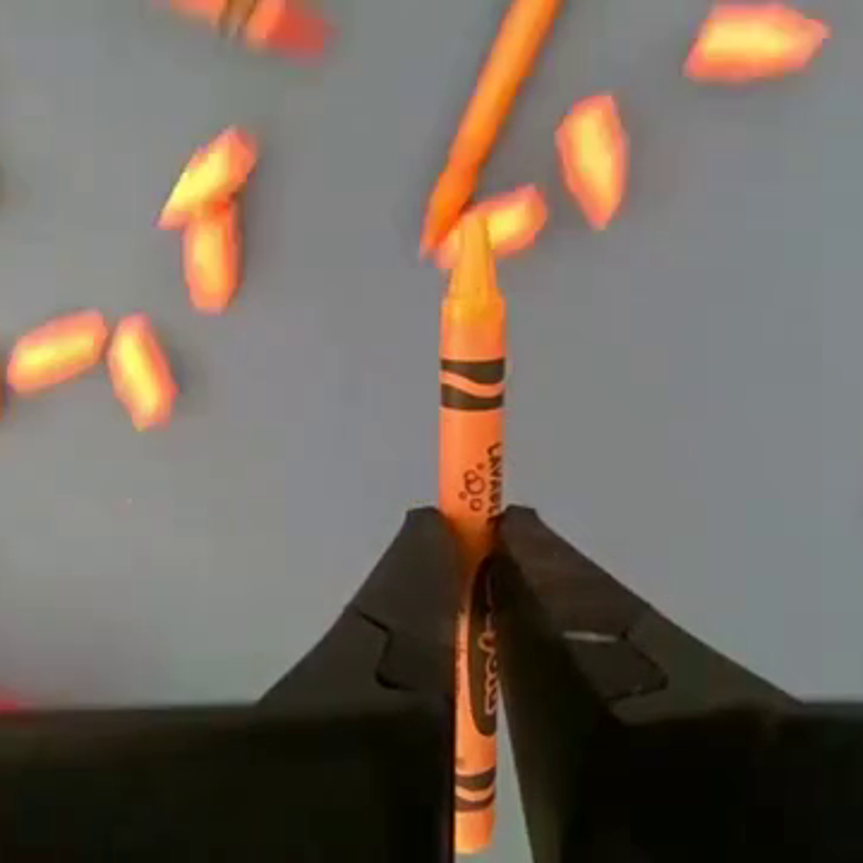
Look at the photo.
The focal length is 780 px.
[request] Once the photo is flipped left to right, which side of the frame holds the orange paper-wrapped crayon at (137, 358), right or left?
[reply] right
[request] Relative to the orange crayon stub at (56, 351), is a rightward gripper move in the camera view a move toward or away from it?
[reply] away from
